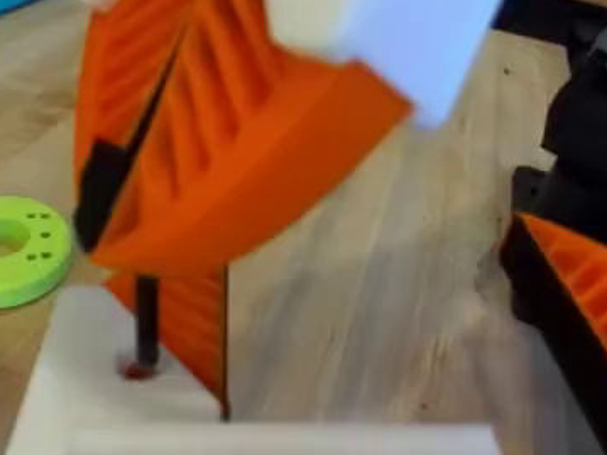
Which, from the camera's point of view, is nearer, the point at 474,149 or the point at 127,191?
the point at 127,191

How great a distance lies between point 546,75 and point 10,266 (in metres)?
0.686

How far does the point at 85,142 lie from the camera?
151mm

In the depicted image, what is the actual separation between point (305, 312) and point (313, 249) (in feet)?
0.210

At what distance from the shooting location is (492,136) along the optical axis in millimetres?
643

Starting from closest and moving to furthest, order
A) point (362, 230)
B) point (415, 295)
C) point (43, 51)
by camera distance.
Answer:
point (415, 295)
point (362, 230)
point (43, 51)

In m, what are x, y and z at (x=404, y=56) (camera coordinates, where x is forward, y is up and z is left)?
(0.107, 0.029, -0.017)

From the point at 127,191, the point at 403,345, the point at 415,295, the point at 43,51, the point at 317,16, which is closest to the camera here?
the point at 317,16

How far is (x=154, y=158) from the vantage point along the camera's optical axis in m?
0.127

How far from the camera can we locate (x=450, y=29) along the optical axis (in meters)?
0.112

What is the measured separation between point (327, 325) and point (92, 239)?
266 millimetres

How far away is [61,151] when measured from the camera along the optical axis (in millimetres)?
476

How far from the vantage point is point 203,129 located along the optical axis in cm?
12.0

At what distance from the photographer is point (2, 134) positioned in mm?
478

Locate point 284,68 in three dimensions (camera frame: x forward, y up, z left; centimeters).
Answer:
(10.9, 2.8, 0.3)

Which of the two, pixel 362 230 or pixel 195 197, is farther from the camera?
pixel 362 230

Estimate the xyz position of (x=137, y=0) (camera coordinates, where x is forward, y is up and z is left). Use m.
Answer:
(0.149, 0.057, 0.041)

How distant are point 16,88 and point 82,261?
24.2 cm

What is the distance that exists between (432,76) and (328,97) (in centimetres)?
2.1

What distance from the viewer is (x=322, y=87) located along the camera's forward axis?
4.08 inches

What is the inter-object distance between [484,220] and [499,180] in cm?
7.3

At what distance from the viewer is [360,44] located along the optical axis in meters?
0.100

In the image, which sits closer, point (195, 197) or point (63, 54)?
point (195, 197)
